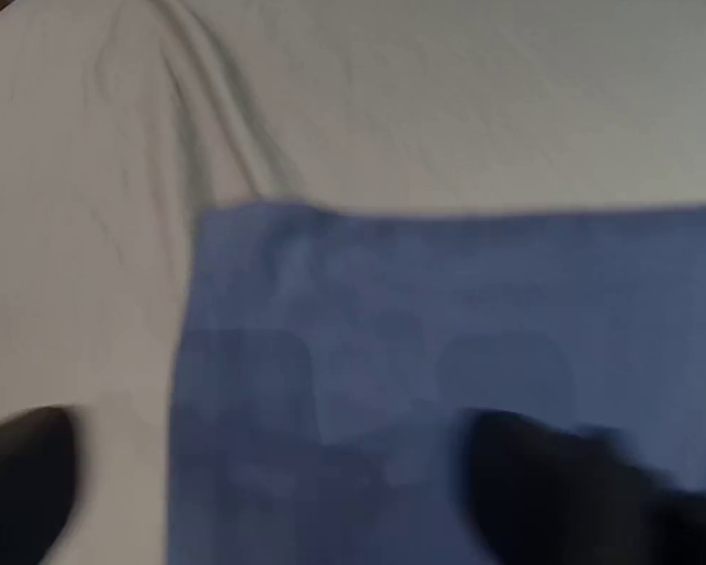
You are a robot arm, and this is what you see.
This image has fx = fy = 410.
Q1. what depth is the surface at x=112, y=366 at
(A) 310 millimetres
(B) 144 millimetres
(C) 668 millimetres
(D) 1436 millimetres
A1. B

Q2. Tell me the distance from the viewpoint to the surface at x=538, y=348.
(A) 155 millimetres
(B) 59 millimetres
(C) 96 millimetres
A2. A

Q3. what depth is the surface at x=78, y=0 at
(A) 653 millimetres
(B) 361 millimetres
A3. B

